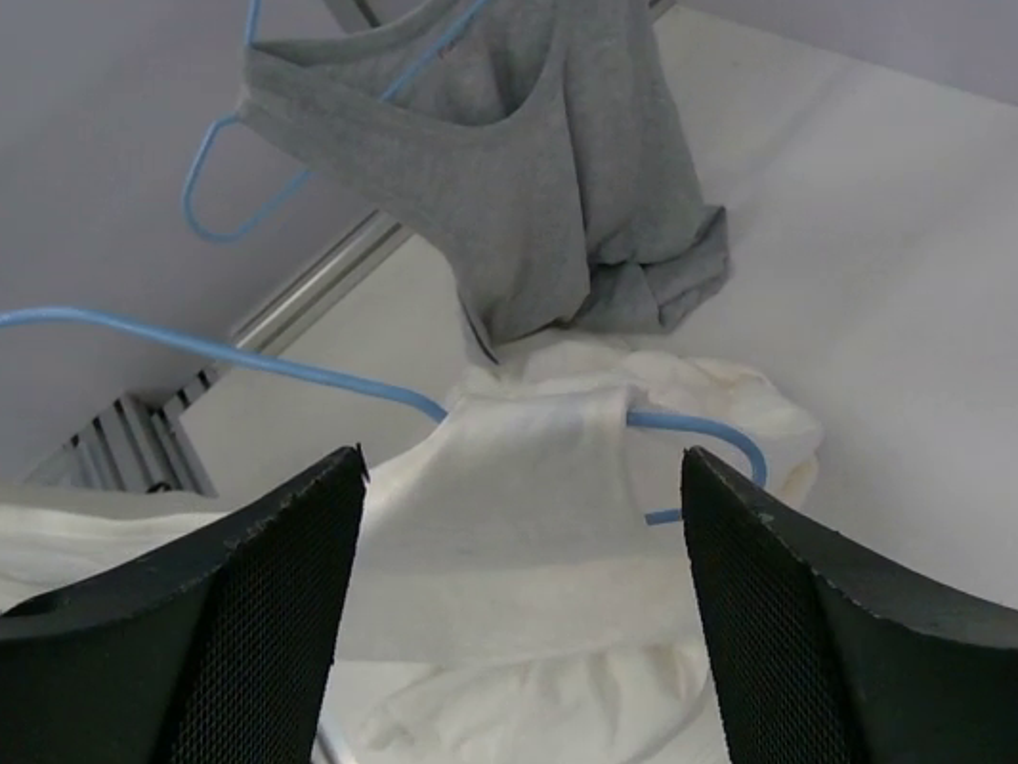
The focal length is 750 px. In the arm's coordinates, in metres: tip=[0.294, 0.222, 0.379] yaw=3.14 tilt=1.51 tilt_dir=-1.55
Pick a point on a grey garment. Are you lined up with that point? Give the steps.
Grey garment: pixel (533, 155)
Spot straight below the gripper: (751, 751)
Error right in the picture ~ -0.057 m
Error up in the picture ~ 0.318 m
Picture right, in the arm's axes = (cos(yaw), sin(yaw)) = (cos(3.14), sin(3.14)) = (-1.000, 0.002)
Picture up, in the arm's axes = (-sin(yaw), cos(yaw)) = (-0.002, -1.000)
Move = error right * picture right + error up * picture up = -0.057 * (-1.000, 0.002) + 0.318 * (-0.002, -1.000) = (0.056, -0.318) m
Target = tip + move = (0.294, 0.222) + (0.056, -0.318) = (0.350, -0.096) m
Distance to move = sqrt(0.056**2 + (-0.318)**2) = 0.323 m
Lined up (within 0.02 m)? 0.323 >= 0.02, so no
